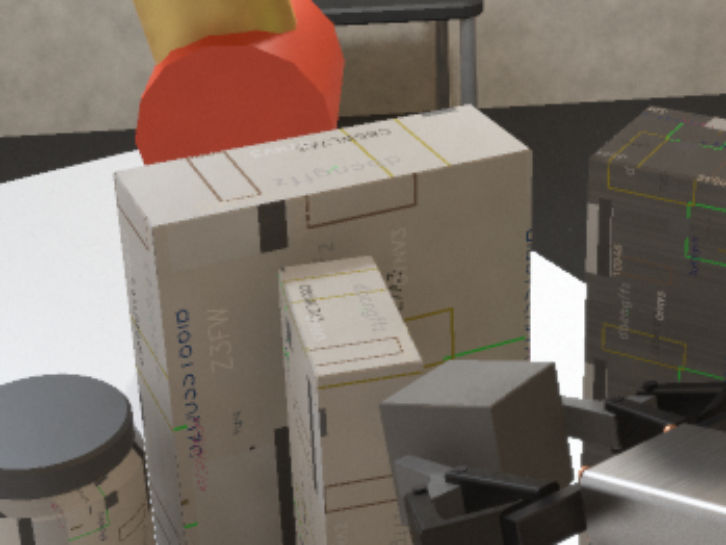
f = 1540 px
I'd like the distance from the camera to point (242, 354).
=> 65.0 cm
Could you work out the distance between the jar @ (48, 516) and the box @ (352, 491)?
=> 13.8 cm
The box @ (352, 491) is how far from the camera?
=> 56.9 cm
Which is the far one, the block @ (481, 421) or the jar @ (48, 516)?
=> the jar
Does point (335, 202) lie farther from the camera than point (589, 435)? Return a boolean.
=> true
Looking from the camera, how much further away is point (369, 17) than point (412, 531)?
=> 208.8 cm
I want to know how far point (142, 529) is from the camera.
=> 67.1 cm
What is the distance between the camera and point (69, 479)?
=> 63.3 cm
